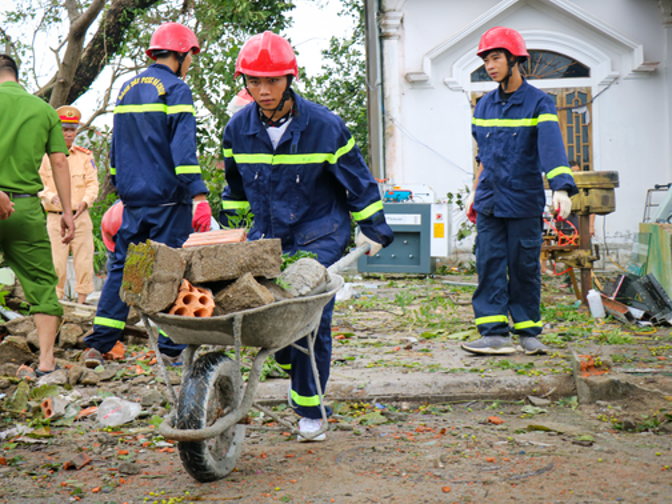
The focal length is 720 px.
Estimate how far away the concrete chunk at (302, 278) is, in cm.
298.2
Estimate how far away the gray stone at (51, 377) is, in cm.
430.9
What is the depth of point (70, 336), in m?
5.256
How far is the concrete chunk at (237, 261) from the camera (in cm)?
275.2
